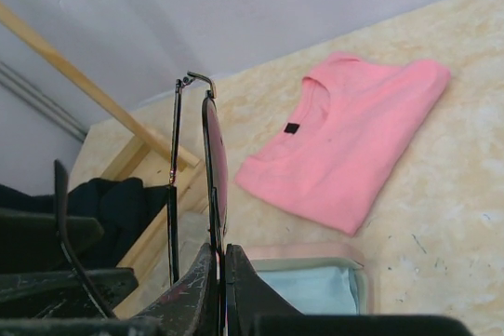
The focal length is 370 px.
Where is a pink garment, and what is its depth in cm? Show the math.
Position in the image: (360, 112)
Endpoints: (291, 212), (380, 65)
Size in the image = √((380 − 291)² + (212 − 65)²) = 172 px
Physical size ≈ 23.4 cm
Distance from the camera = focal length × physical size ÷ size in the image = 370 × 23.4 ÷ 172 = 50.3 cm
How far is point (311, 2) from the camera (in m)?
0.558
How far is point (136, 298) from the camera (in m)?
0.539
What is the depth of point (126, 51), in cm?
71.1
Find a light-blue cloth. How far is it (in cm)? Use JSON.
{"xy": [324, 290], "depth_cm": 38.6}
